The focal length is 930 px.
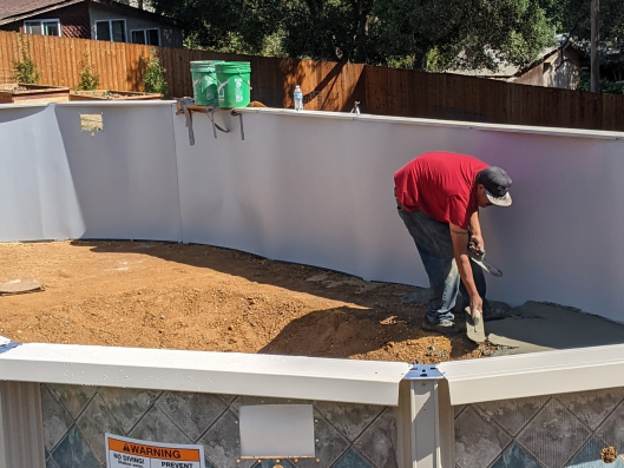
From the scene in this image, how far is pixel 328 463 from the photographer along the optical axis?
2.72 meters

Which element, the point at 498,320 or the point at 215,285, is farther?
the point at 215,285

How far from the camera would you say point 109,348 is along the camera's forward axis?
2.96 metres

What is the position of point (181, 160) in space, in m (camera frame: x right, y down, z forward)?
(-1.64, -0.92, 11.83)

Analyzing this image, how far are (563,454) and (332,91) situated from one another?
22039mm

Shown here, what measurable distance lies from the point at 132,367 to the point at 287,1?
25401 mm

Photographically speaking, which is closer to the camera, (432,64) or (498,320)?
(498,320)

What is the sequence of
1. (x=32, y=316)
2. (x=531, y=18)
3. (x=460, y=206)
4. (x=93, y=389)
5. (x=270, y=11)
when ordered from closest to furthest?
(x=93, y=389)
(x=460, y=206)
(x=32, y=316)
(x=531, y=18)
(x=270, y=11)

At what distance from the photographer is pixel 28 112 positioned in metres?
12.2

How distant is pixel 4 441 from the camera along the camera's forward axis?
2.96 metres

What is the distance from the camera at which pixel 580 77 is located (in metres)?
39.1

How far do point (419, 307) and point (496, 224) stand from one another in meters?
1.05

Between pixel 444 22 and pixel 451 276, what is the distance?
13.3 meters

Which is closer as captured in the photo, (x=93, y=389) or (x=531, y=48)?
(x=93, y=389)

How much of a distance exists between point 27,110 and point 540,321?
7344 mm

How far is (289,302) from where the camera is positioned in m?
9.09

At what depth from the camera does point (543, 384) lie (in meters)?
2.54

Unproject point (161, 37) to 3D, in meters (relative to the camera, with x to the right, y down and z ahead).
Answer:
(-5.50, -7.19, 34.31)

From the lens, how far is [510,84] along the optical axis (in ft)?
66.5

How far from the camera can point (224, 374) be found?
2.66 meters

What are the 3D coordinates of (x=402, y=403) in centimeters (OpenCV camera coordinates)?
(25, 47, 258)

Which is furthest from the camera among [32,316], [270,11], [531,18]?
[270,11]

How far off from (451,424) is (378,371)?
0.25 metres
